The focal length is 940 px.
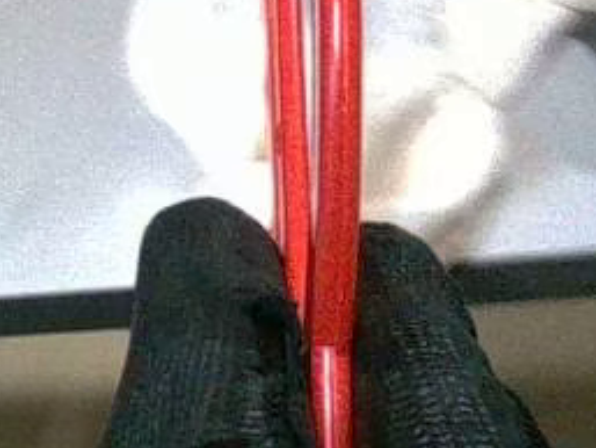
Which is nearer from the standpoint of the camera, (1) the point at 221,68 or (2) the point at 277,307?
(2) the point at 277,307

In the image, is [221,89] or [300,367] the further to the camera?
[221,89]

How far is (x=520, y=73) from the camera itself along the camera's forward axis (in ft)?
0.91

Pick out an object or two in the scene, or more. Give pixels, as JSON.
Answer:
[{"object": "red hanger", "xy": [311, 73]}]

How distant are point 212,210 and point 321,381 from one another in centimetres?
1.9

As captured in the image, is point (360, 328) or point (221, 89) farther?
point (221, 89)

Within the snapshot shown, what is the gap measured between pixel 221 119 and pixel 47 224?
0.06m

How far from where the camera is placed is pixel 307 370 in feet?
0.24

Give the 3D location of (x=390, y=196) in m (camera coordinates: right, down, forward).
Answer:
(0.020, -0.006, 0.214)

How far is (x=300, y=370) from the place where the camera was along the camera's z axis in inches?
2.73

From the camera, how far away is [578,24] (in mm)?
289

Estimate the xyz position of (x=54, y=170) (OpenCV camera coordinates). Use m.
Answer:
(-0.080, -0.017, 0.304)

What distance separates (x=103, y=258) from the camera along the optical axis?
0.26 m

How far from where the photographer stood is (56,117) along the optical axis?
1.091ft

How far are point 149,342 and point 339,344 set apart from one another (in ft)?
0.05

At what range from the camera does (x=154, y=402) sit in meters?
0.06

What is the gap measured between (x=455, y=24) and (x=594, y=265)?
0.303ft

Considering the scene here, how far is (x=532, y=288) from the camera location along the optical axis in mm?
232
